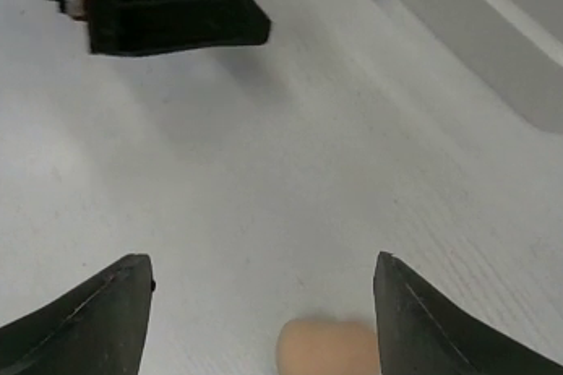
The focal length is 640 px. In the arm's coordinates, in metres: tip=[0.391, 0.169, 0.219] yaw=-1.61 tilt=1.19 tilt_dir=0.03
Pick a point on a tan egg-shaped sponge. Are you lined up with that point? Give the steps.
Tan egg-shaped sponge: pixel (326, 354)
Where the gripper would land if lowered straight down: (341, 336)
Error right in the picture ≈ -0.007 m
Error up in the picture ≈ -0.009 m
Picture right, in the arm's axes = (cos(yaw), sin(yaw)) = (cos(-1.61), sin(-1.61)) = (-0.039, -0.999)
Picture up, in the arm's axes = (-sin(yaw), cos(yaw)) = (0.999, -0.039)
Move = error right × picture right + error up × picture up = -0.007 × (-0.039, -0.999) + (-0.009) × (0.999, -0.039) = (-0.009, 0.007) m
New position = tip + move = (0.391, 0.169) + (-0.009, 0.007) = (0.382, 0.176) m
Distance to move = √((-0.009)² + 0.007²) = 0.011 m
Lined up (within 0.02 m)? 0.011 < 0.02, so yes
